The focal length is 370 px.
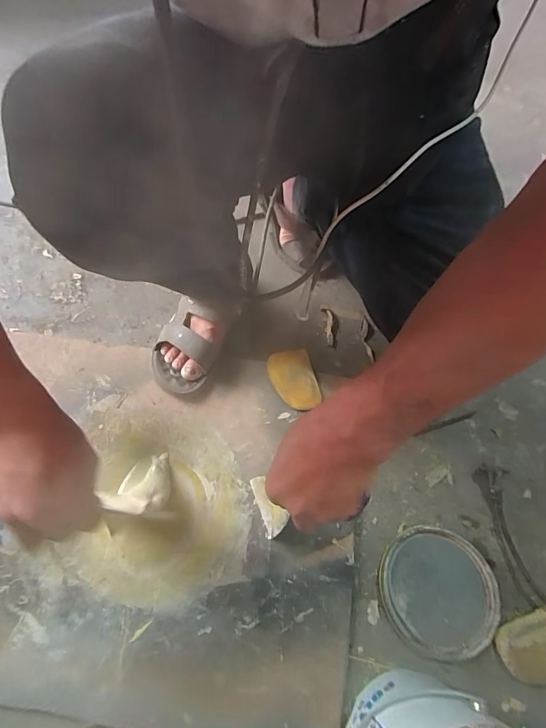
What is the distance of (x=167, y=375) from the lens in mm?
540

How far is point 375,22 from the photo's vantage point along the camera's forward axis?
0.22 metres

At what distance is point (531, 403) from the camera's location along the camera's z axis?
59.4 centimetres

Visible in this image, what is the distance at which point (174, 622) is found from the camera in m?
0.41

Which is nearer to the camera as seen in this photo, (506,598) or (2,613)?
(2,613)

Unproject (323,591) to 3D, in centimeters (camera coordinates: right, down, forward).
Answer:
(6.1, 27.4, 44.0)

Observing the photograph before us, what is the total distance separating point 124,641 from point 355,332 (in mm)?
520

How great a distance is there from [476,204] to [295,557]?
1.522ft

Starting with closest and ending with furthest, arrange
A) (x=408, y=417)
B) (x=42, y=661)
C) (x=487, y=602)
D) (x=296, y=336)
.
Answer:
(x=408, y=417) → (x=42, y=661) → (x=487, y=602) → (x=296, y=336)

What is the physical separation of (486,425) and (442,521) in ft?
0.55

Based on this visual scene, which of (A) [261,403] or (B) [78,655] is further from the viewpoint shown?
(A) [261,403]

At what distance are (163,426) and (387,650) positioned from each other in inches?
15.28

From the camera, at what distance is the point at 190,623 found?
0.41 meters

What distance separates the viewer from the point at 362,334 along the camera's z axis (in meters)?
0.62

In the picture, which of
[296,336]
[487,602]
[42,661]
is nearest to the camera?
[42,661]

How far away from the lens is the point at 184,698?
15.03 inches

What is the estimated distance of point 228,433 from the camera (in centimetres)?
52.2

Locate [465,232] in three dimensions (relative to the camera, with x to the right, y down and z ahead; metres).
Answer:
(0.212, -0.144, 0.425)

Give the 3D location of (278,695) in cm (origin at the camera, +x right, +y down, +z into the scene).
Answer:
(0.5, 36.0, 39.1)

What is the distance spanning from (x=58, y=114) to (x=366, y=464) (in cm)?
30.9

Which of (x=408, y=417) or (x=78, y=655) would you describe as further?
(x=78, y=655)

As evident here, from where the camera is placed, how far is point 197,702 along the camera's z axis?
0.38m

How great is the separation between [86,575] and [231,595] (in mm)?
174
